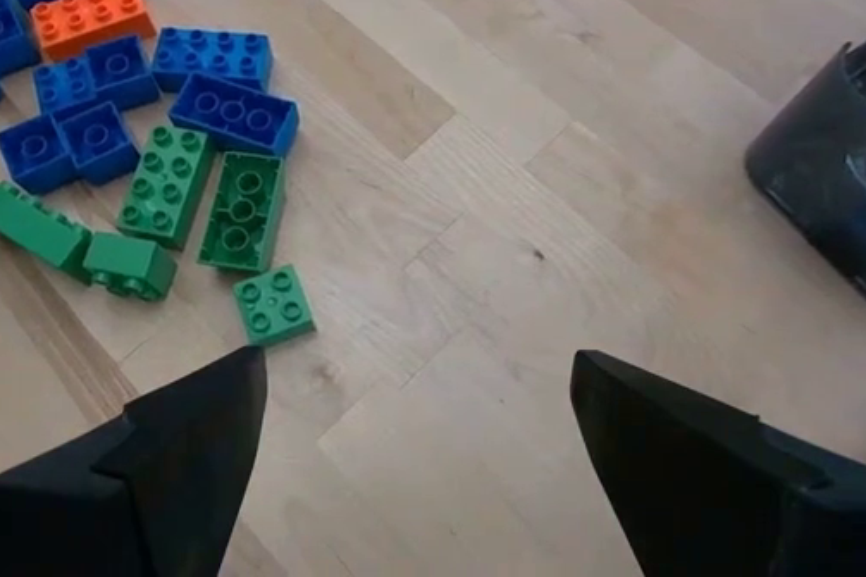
For the glossy square green brick at column 131, row 266, the width is 0.028 meters.
